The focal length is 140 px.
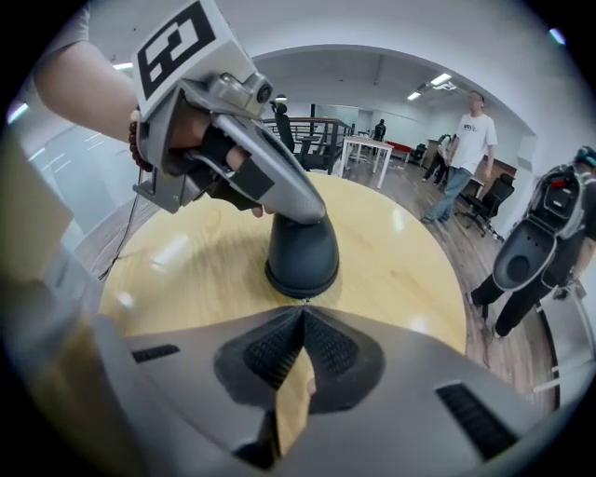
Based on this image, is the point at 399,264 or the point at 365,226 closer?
the point at 399,264

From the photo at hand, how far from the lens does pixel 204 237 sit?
0.199 meters

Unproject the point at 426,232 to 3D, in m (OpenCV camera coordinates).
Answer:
(0.240, -0.006, 0.223)

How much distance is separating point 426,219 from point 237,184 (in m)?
2.349

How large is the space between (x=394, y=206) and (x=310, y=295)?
0.286m

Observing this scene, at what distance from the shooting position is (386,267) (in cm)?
16.7

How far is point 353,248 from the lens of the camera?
0.194 metres

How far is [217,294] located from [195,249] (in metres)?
0.092

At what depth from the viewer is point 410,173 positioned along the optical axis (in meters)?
3.626

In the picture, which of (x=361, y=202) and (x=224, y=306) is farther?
(x=361, y=202)

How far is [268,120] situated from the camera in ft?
6.609

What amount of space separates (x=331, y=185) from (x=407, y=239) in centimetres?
22.7

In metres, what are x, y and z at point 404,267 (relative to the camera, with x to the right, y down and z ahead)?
(0.139, 0.045, 0.165)

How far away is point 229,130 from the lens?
0.283 ft

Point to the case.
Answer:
(303, 257)

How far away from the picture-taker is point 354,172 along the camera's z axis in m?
2.929

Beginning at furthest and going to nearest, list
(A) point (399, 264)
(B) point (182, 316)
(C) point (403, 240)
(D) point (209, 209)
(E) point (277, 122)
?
(E) point (277, 122) → (D) point (209, 209) → (C) point (403, 240) → (A) point (399, 264) → (B) point (182, 316)

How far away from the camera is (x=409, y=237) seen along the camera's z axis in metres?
0.213
